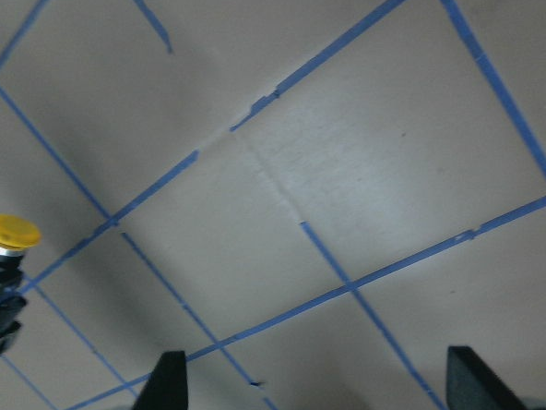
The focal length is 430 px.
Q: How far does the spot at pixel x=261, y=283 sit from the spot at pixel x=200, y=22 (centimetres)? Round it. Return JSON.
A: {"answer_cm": 32}
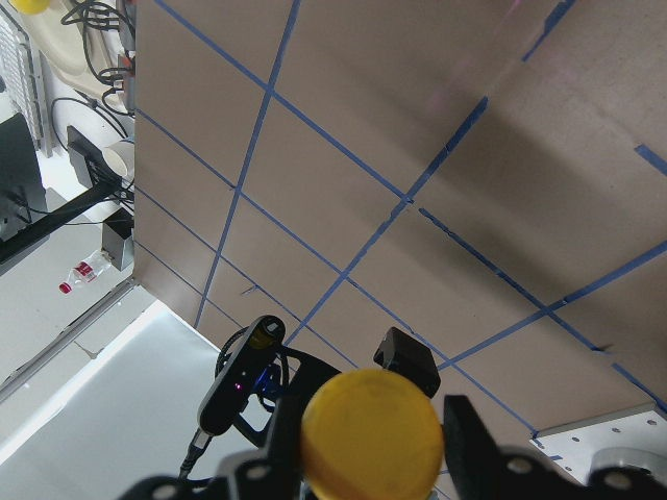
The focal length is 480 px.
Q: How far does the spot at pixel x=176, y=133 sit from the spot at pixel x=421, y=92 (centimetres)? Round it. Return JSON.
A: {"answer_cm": 49}
